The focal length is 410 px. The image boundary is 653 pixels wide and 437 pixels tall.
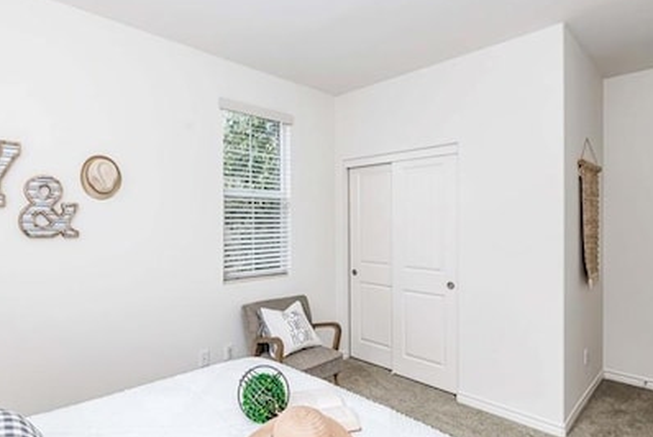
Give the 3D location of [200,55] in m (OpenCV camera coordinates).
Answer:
(-0.99, -1.26, 3.15)

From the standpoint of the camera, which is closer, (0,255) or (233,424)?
(233,424)

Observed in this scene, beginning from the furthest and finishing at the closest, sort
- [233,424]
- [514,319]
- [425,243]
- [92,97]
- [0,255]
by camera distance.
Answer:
1. [425,243]
2. [514,319]
3. [92,97]
4. [0,255]
5. [233,424]

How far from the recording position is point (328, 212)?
14.0 feet

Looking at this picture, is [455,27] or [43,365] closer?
[43,365]

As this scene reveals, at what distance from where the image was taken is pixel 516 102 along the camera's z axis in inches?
123

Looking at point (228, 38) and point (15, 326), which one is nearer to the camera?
point (15, 326)

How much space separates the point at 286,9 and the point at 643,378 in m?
4.23

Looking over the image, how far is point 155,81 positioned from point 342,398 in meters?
2.42

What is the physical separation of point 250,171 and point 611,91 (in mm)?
3364

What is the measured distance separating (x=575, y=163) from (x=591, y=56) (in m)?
1.00

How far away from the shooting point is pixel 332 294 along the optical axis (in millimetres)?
4327

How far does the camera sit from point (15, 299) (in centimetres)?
220

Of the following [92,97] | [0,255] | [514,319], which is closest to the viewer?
[0,255]

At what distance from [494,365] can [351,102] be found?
2686mm

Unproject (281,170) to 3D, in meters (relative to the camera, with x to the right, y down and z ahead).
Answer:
(-0.45, -0.46, 3.89)

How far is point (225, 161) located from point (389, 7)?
167cm

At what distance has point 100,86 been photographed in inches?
102

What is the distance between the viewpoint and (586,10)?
275 centimetres

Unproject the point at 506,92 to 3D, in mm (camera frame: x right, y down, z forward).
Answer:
(1298, -921, 3167)

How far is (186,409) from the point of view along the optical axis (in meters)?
1.74

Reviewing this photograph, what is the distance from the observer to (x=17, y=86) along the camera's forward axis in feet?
7.30

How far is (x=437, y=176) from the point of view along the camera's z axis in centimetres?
365
